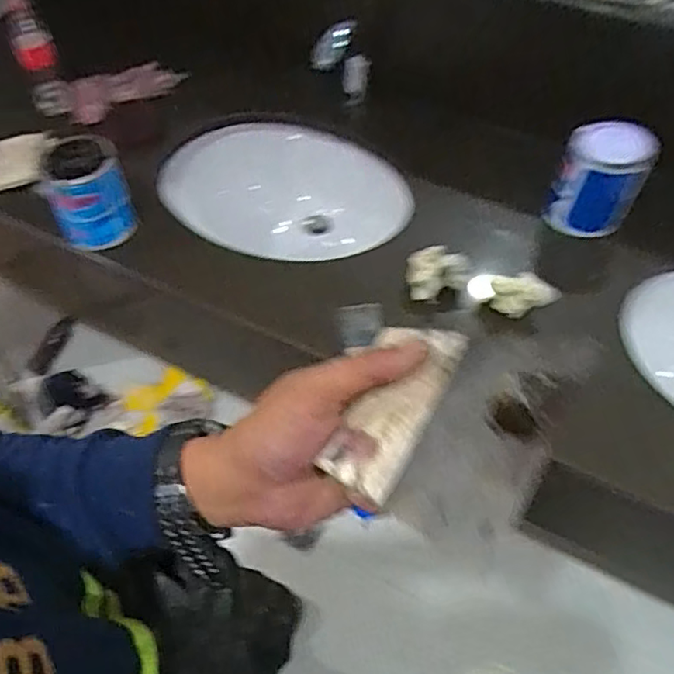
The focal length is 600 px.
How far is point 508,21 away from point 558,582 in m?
1.241

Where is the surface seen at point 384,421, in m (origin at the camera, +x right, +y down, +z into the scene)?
(0.022, 0.044, 0.296)

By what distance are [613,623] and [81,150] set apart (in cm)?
154.6

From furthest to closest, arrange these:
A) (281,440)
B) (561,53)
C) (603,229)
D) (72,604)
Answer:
1. (561,53)
2. (603,229)
3. (72,604)
4. (281,440)

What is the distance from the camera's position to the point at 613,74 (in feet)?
3.634

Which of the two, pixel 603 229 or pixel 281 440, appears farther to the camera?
pixel 603 229

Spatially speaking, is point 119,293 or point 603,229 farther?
point 119,293

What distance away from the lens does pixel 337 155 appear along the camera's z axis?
1.277 m

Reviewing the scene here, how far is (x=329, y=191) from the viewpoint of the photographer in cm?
129.3

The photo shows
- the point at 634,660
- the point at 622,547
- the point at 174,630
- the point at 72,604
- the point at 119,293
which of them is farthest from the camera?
the point at 119,293

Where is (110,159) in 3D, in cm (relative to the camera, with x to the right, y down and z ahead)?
(-33.8, -25.2, 90.4)

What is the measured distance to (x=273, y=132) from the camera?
4.077ft

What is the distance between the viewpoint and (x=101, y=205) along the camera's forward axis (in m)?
0.915

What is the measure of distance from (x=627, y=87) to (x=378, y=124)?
16.39 inches

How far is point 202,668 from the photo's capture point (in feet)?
1.082

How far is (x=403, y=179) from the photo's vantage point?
1.291 meters

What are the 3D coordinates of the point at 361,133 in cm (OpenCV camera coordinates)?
(3.6, -38.1, 125.5)

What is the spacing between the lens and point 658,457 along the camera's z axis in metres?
0.841

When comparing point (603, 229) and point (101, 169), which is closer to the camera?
point (101, 169)

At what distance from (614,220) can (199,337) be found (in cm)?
125.1

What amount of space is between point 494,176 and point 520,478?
3.515ft

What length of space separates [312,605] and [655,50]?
1.291 meters

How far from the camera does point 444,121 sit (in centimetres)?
122.5
